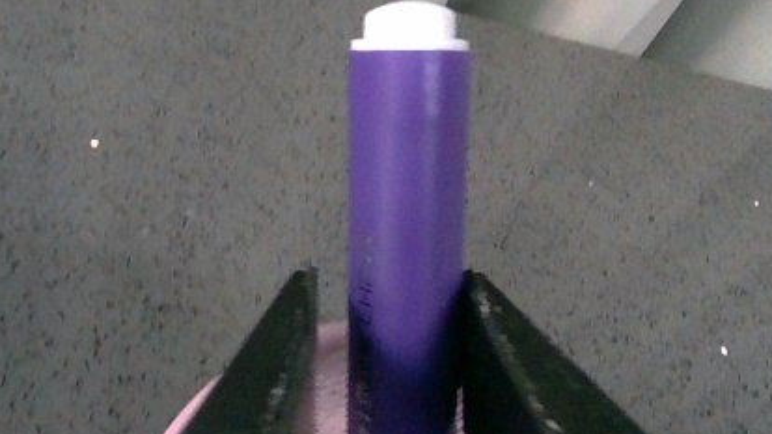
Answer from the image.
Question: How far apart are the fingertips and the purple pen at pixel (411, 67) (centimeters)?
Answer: 3.4

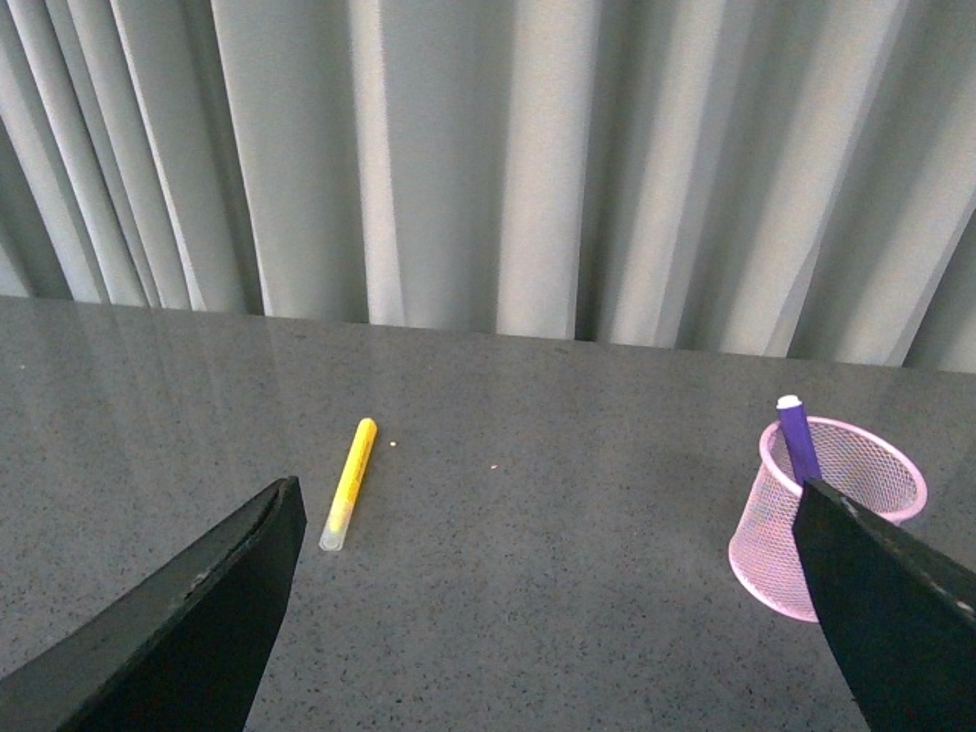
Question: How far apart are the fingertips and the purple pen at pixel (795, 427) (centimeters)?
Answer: 32.5

